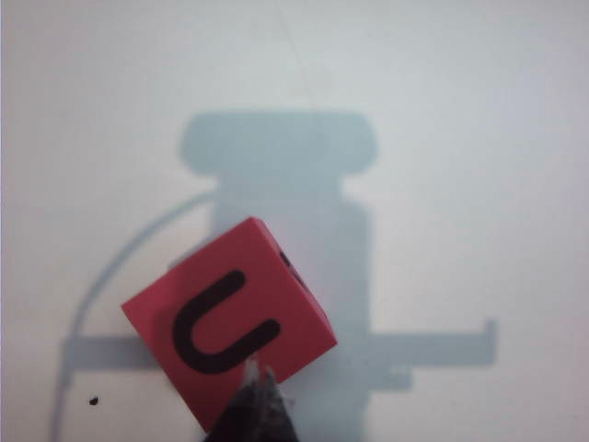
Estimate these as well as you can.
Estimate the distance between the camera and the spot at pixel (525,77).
19.6 cm.
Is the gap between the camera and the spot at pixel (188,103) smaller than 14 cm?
No.
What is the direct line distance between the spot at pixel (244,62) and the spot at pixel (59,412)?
17.5 cm.
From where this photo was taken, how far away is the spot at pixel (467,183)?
19.2 cm.
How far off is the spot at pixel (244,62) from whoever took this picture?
19.3 cm.
